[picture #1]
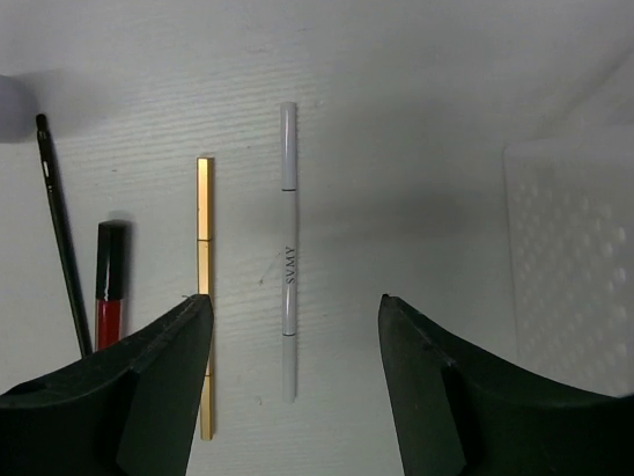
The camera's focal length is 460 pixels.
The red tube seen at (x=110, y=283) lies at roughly 22.1 centimetres from the camera.
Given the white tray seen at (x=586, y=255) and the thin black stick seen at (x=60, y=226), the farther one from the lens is the thin black stick.
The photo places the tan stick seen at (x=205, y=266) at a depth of 22.5 centimetres.
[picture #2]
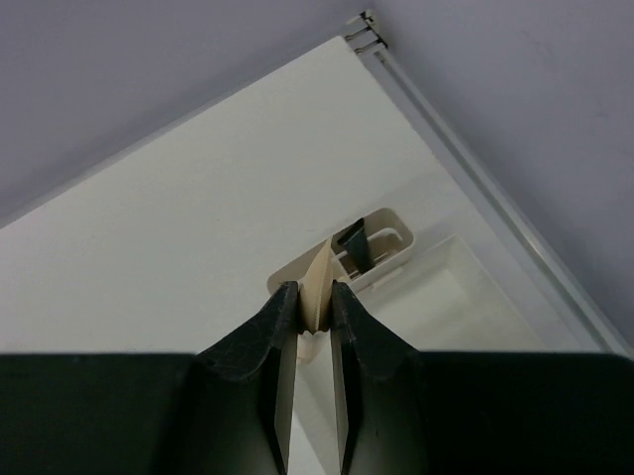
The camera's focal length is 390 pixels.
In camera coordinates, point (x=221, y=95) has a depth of 58.0 centimetres.
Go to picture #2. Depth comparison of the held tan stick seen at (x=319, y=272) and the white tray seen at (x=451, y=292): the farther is the white tray.
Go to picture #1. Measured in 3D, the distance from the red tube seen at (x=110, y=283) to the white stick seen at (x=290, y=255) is 9.0 centimetres.
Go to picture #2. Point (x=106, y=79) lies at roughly 48.1 centimetres from the camera.
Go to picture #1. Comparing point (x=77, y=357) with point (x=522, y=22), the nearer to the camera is point (x=522, y=22).
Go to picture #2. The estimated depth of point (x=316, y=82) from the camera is 54.5 centimetres.
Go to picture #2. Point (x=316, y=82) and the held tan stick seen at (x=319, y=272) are 47.0 centimetres apart.
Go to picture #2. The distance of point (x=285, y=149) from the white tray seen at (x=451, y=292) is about 27.5 centimetres.
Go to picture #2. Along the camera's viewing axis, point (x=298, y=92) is 54.5 centimetres out.
